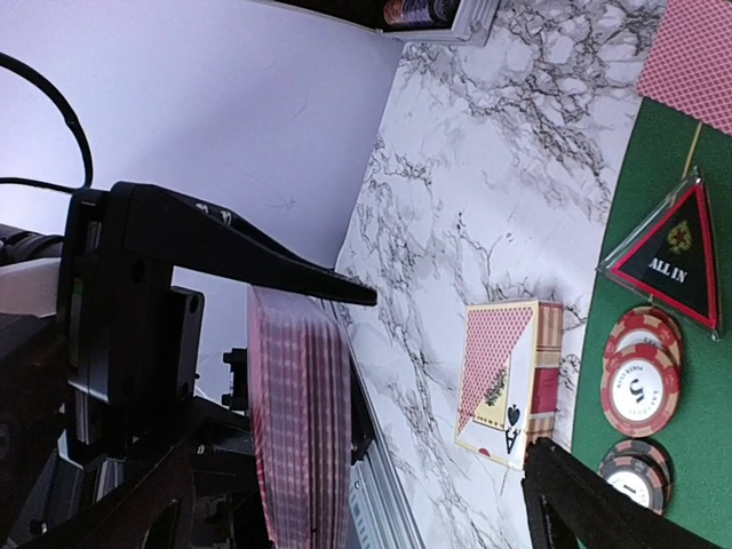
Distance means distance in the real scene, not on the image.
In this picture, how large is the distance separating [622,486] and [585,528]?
4.05 inches

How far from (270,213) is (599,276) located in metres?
0.483

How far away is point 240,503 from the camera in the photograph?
2788 millimetres

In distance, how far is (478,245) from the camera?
0.273 metres

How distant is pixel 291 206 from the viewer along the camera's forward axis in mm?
578

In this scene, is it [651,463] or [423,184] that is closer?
[651,463]

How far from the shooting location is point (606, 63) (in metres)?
0.167

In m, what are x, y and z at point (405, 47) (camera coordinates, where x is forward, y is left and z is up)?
(0.444, -0.062, 0.285)

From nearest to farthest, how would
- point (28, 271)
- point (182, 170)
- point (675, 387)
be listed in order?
1. point (28, 271)
2. point (675, 387)
3. point (182, 170)

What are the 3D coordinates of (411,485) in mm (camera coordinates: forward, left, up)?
(306, -47, -185)

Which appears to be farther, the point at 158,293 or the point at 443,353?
the point at 443,353

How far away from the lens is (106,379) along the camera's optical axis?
3.99 inches

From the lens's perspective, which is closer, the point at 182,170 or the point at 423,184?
the point at 423,184

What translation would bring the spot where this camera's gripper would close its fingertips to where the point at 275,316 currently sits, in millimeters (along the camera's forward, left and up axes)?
(-18, 17, 43)

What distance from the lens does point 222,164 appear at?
0.514 m

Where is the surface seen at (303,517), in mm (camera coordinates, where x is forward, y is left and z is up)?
(75, 12, -54)

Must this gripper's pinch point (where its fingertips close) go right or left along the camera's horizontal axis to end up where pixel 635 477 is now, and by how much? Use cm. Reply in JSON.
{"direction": "right", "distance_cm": 11.7}

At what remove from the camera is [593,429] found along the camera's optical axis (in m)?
0.157

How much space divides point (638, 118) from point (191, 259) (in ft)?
0.667

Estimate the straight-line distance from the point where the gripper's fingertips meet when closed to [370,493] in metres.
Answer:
0.344

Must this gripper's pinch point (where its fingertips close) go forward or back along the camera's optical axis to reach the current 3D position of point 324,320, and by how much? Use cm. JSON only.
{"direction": "back", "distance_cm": 1.8}

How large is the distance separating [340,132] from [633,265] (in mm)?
460

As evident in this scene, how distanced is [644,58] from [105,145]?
58.1 centimetres

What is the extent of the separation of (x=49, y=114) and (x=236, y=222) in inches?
19.35

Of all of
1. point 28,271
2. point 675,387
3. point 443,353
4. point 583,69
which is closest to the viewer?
point 28,271

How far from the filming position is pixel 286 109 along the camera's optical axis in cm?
50.0

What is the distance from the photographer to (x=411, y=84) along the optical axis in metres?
0.414
